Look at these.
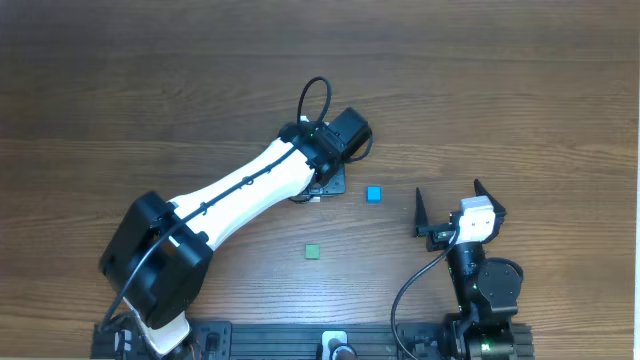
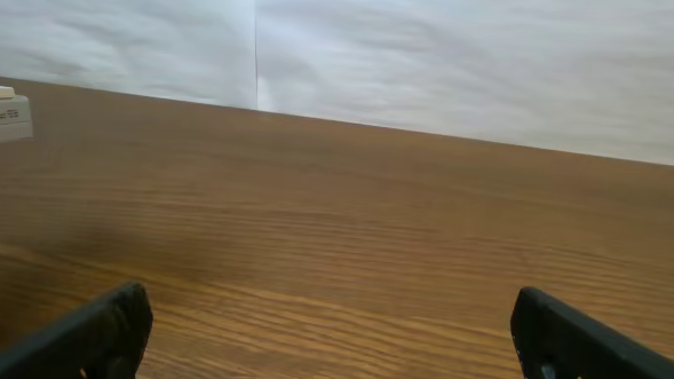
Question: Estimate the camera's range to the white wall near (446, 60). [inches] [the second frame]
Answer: Around 22 inches.

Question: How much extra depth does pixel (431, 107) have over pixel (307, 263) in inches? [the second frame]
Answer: Around 10 inches.

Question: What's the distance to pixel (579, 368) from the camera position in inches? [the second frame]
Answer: Around 3 inches.

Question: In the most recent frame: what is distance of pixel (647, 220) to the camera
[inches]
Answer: Around 18 inches.

